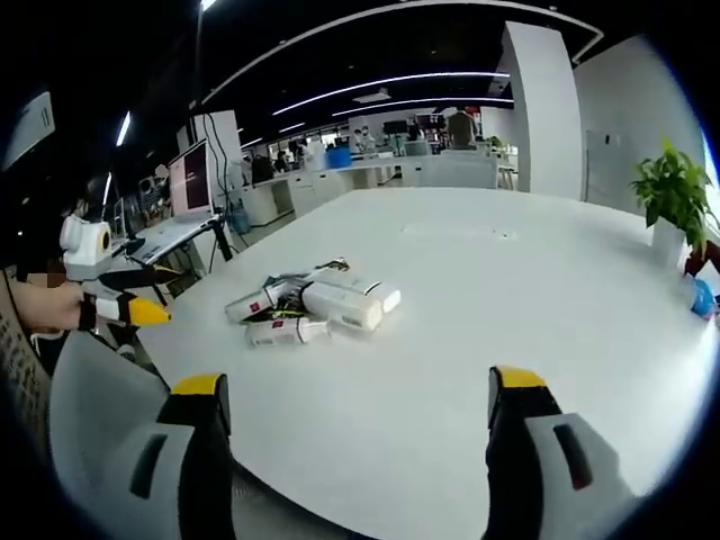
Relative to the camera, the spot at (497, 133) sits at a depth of 13 feet.
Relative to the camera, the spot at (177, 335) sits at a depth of 1 foot.
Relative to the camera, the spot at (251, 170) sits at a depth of 10 feet.
